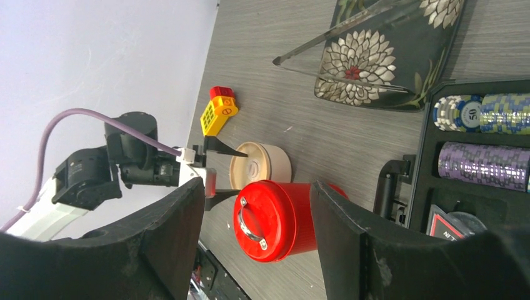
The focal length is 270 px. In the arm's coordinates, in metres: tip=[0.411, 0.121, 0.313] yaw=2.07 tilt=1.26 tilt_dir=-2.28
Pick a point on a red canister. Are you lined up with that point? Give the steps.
Red canister: at (273, 220)
Spot straight below the gripper: (414, 200)
Error right in the image ≈ -0.129 m
Error up in the image ≈ -0.022 m
Image right, in the arm's axes = (cos(yaw), sin(yaw)) = (cos(2.07), sin(2.07)) = (-0.479, 0.878)
Image up, in the arm's axes = (-sin(yaw), cos(yaw)) = (-0.878, -0.479)
Move = error right × image right + error up × image up = -0.129 × (-0.479, 0.878) + (-0.022) × (-0.878, -0.479) = (0.081, -0.103) m
Target = tip + move = (0.411, 0.121) + (0.081, -0.103) = (0.492, 0.018) m
Distance to move = √(0.081² + (-0.103)²) = 0.131 m
Lined up (within 0.02 m)? 0.131 ≥ 0.02, so no
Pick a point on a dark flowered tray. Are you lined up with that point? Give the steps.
Dark flowered tray: at (392, 53)
Spot straight below the gripper: (414, 200)
Error right in the image ≈ -0.014 m
Error up in the image ≈ 0.214 m
Image right, in the arm's axes = (cos(yaw), sin(yaw)) = (cos(2.07), sin(2.07)) = (-0.479, 0.878)
Image up, in the arm's axes = (-sin(yaw), cos(yaw)) = (-0.878, -0.479)
Move = error right × image right + error up × image up = -0.014 × (-0.479, 0.878) + 0.214 × (-0.878, -0.479) = (-0.181, -0.115) m
Target = tip + move = (0.411, 0.121) + (-0.181, -0.115) = (0.230, 0.006) m
Distance to move = √((-0.181)² + (-0.115)²) = 0.214 m
Lined up (within 0.02 m)? 0.214 ≥ 0.02, so no
